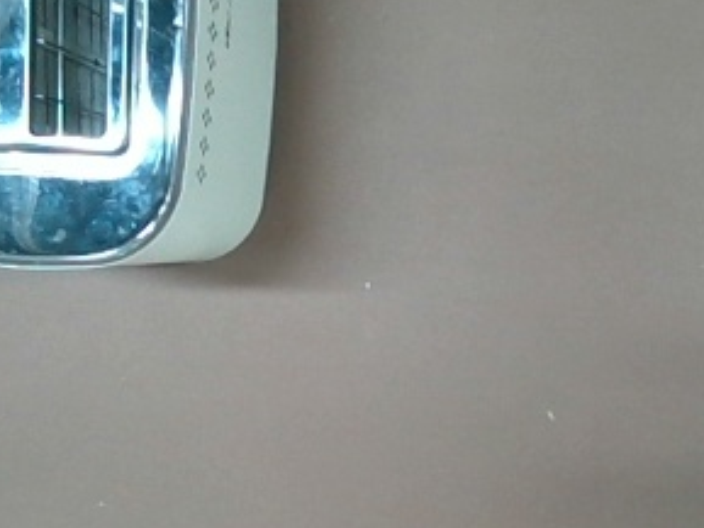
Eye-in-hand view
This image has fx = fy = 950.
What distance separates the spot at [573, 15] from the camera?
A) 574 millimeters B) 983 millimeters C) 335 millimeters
A
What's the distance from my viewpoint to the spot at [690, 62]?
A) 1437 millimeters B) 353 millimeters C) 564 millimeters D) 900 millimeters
C
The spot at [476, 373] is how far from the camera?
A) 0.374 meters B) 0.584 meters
B
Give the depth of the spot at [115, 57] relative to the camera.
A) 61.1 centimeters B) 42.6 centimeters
B
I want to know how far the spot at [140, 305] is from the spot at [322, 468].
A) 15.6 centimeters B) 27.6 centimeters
A
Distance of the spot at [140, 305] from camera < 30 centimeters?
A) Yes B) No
B
